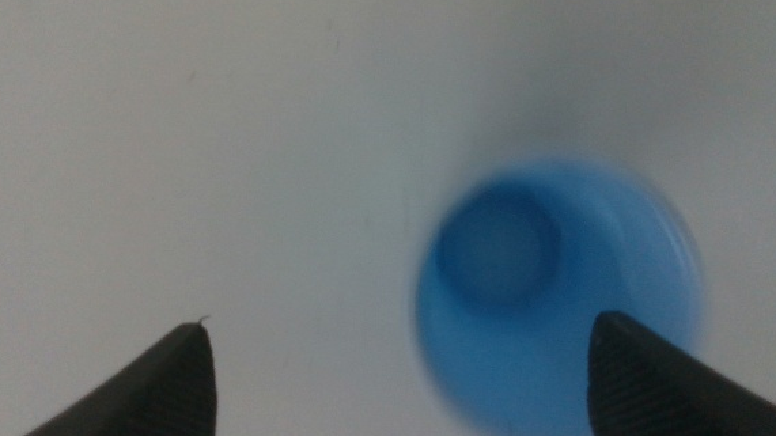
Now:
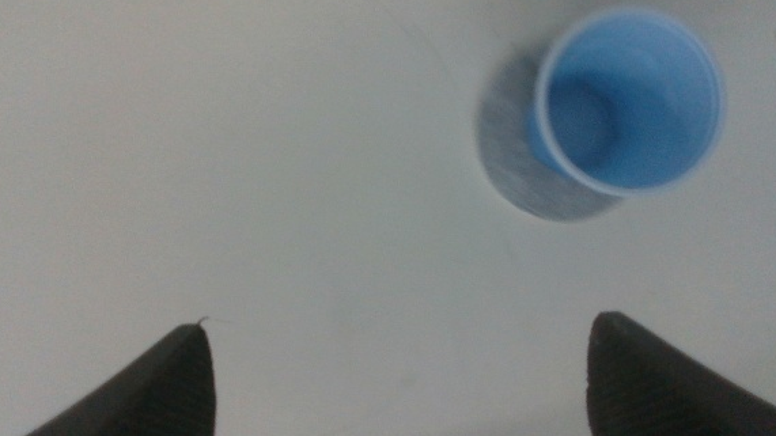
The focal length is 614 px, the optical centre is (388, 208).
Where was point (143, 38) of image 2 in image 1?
[239, 330]
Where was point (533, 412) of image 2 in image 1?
out of view
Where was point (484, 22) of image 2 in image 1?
hidden
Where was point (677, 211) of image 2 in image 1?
out of view
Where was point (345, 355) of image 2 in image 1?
out of view
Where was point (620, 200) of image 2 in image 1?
out of view
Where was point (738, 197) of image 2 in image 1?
out of view
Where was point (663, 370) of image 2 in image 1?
on the gripper
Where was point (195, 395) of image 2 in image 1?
on the gripper
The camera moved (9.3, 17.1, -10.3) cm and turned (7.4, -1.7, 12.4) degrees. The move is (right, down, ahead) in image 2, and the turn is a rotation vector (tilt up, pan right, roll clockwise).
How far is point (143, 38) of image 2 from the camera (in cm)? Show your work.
In image 1: (239, 330)
Lens distortion: small
With the camera's turn undone = (239, 330) rotated by (-7.4, 1.7, -12.4) degrees = (292, 442)
Parallax in y = 442 - 38 = 404 px
Pixels from centre = 442 - 208 = 234 px
Depth = (focal length * move down - pixels from centre * move ahead) / parallax = (614 * 17.1 - 234 * (-10.3)) / 404 = (10499.4 - (-2410.2)) / 404 = 12909.6 / 404 = 32.0 cm
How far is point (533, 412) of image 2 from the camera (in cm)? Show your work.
In image 1: out of view, so can't triangulate
Depth by eye ≈ 31.3 cm
